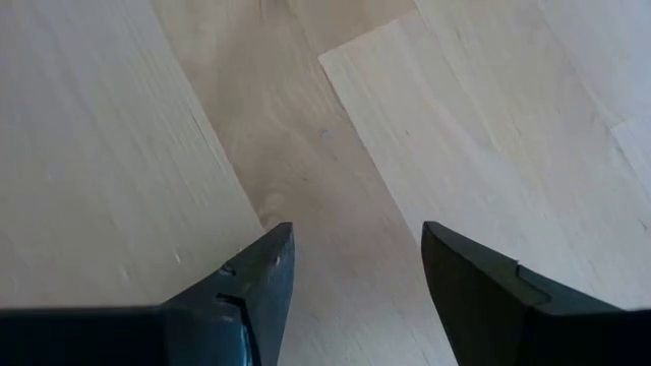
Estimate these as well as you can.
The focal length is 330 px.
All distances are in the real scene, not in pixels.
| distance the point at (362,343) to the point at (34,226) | 123 millimetres. |
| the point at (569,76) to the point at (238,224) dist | 146 millimetres. |
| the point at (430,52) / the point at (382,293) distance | 96 millimetres. |
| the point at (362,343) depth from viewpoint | 119 millimetres. |
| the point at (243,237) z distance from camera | 120 millimetres. |
